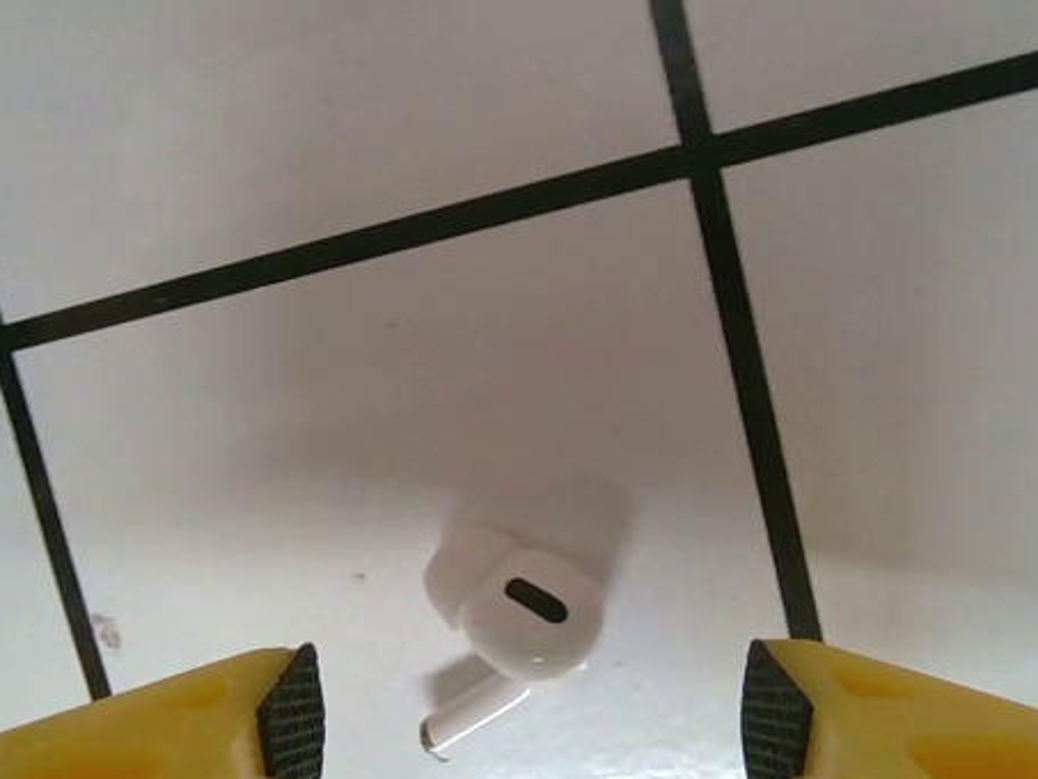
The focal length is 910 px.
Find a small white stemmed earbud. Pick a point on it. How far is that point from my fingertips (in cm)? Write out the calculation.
Where the fingertips would meet: pixel (530, 691), depth ≈ 9.3 cm
Small white stemmed earbud: pixel (535, 612), depth ≈ 11.4 cm
Ahead = object depth - fingertip depth = 11.4 - 9.3 = 2.1 cm
Right of the fingertips ≈ 0.1 cm
Down from the fingertips ≈ -0.2 cm
Straight-line distance = √(ahead² + right² + down²) = √(2.1² + 0.1² + (-0.2)²) = 2.1 cm
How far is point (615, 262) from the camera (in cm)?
10.9
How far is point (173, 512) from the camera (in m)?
0.126
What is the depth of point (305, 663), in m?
0.090
